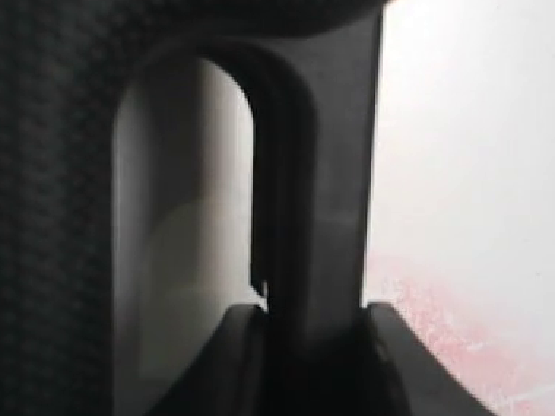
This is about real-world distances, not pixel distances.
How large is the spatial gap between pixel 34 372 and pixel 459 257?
0.119 m

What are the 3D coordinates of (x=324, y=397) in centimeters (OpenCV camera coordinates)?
(0.7, 2.7, 10.4)

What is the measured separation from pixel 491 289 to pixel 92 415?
0.403 ft

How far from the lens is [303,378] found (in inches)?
4.02

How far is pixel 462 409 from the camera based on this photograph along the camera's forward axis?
0.083m

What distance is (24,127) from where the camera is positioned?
0.204ft

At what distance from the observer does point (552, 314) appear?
7.21 inches

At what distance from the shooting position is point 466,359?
17.4 cm

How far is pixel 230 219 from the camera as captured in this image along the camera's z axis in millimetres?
142

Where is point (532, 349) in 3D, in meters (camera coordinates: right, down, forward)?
(0.065, 0.036, 0.183)

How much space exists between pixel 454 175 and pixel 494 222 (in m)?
0.017

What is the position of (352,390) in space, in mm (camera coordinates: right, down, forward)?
(11, 27, 106)

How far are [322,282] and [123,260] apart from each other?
0.050 m

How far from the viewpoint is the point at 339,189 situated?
97mm

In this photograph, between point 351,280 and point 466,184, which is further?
point 466,184

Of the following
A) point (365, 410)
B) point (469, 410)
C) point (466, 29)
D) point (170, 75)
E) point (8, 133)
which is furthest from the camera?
point (466, 29)

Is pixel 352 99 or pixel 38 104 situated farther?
pixel 352 99

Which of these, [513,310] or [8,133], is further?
[513,310]

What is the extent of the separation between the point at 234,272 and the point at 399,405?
6.5cm

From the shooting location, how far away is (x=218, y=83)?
136 mm

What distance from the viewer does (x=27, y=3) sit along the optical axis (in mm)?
60

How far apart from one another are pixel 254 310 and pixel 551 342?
0.105 m

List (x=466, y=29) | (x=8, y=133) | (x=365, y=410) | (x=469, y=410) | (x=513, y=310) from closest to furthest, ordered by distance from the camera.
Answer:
(x=8, y=133)
(x=469, y=410)
(x=365, y=410)
(x=466, y=29)
(x=513, y=310)
